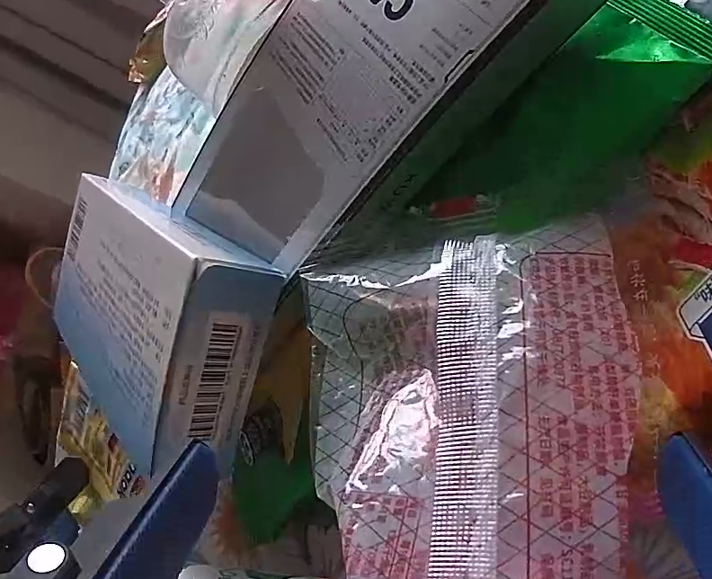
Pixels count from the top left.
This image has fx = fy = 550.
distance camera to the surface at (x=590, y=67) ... 131 mm
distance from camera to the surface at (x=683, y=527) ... 85 mm
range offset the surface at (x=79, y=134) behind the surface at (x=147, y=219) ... 1136 mm
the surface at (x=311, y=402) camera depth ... 169 mm
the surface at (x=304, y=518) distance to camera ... 189 mm
